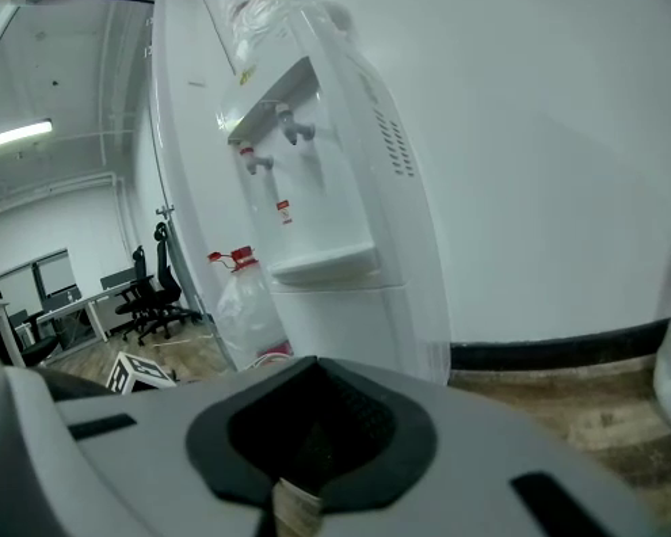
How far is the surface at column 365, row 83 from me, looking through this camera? 27.7 cm
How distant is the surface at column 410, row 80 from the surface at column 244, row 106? 36.0 cm
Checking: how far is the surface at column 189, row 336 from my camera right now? 146.5 cm
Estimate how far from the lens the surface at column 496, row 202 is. 35.3 cm
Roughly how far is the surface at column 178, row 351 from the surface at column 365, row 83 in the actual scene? 179.1 cm
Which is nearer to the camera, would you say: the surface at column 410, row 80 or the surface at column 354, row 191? the surface at column 354, row 191
